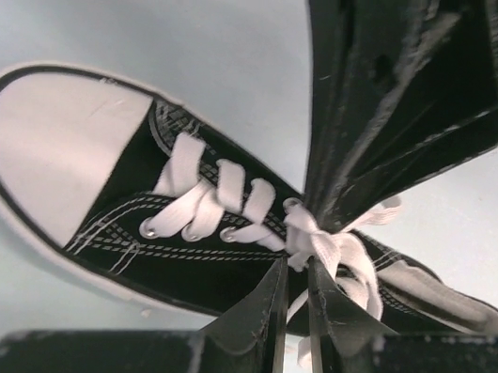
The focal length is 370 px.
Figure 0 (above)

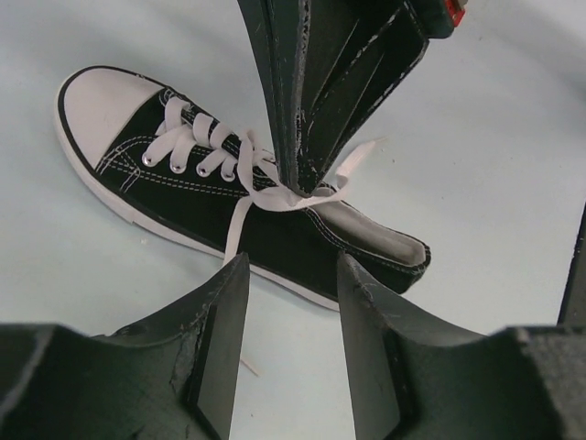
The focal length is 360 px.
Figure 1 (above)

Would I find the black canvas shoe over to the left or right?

left

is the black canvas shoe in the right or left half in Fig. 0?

left

